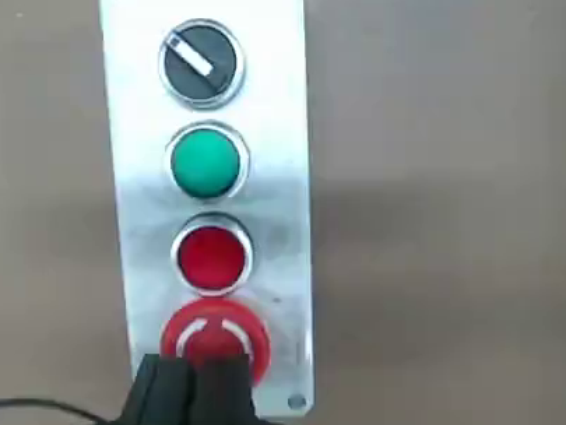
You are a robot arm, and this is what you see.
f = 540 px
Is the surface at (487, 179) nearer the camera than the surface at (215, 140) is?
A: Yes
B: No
B: No

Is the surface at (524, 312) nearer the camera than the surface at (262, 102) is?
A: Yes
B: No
B: No

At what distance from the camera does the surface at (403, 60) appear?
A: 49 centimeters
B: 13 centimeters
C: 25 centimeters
C: 25 centimeters

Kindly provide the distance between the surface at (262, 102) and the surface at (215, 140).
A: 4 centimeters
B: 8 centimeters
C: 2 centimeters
C: 2 centimeters

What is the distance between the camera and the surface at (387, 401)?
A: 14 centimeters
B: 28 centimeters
B: 28 centimeters

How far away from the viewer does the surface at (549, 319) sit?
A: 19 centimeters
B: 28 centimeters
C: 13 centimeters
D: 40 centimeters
B: 28 centimeters

